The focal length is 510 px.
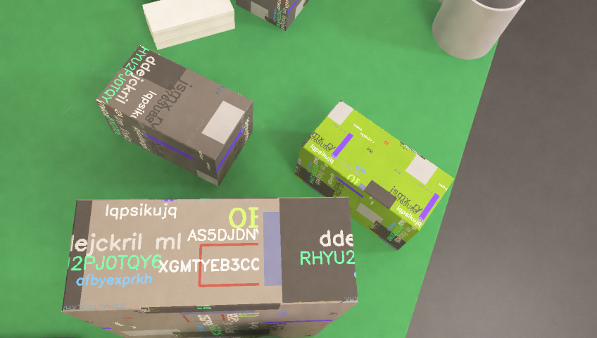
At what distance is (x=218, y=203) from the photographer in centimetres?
28.9

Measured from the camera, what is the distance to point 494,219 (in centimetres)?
121.4

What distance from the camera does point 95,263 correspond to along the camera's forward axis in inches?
10.62

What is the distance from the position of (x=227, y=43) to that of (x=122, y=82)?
148mm

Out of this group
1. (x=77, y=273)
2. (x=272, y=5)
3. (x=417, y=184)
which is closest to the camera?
(x=77, y=273)

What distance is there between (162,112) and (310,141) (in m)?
0.14

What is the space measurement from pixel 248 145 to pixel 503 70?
1086 mm

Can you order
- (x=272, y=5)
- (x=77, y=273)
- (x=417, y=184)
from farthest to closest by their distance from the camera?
(x=272, y=5) → (x=417, y=184) → (x=77, y=273)

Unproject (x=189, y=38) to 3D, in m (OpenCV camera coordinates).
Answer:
(-0.122, -0.145, 0.567)

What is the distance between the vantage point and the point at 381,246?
0.50m

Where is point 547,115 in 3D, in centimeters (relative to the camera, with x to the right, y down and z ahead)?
(65.8, -14.2, 134.6)

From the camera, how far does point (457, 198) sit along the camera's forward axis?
1226mm

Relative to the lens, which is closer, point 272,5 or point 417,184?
point 417,184

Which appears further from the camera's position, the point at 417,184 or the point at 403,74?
the point at 403,74

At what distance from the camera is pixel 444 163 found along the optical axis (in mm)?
540

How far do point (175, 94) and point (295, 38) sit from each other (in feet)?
0.59

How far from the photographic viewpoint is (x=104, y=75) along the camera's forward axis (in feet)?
1.78

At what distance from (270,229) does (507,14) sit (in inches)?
15.30

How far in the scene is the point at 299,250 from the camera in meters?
0.28

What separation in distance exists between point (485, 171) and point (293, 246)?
1085mm

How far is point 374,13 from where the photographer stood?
61.2 cm

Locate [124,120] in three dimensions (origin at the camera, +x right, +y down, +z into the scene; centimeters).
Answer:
(-16.1, -4.5, 47.1)
